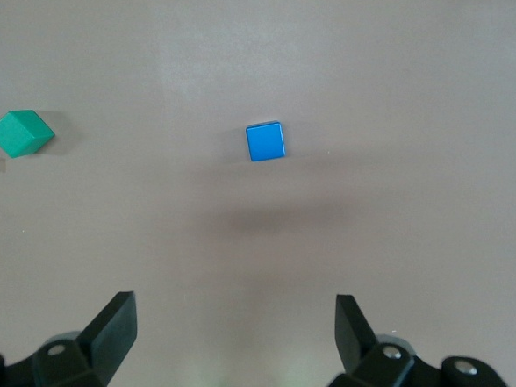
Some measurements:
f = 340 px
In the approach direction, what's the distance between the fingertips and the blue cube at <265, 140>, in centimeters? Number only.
33.5
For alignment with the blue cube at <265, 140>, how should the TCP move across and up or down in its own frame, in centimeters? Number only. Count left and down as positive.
-2.0, -7.5
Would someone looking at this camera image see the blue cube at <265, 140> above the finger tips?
yes
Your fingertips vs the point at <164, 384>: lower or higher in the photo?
higher
